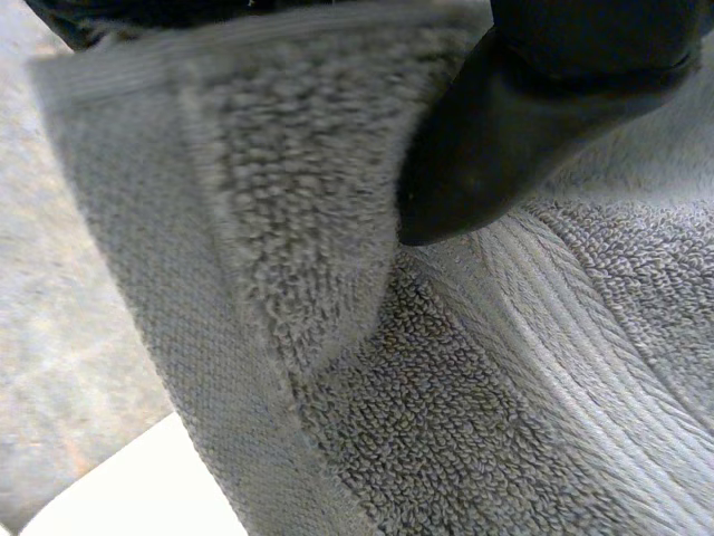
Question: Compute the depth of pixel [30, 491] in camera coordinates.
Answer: I'd say 48.5 cm.

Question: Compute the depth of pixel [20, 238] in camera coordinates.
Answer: I'd say 46.0 cm.

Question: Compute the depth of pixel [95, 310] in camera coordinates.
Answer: I'd say 49.6 cm.

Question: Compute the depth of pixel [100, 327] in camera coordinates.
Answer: I'd say 50.1 cm.

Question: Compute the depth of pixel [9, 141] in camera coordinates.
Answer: I'd say 45.0 cm.

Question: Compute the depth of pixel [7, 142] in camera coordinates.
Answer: I'd say 44.9 cm.

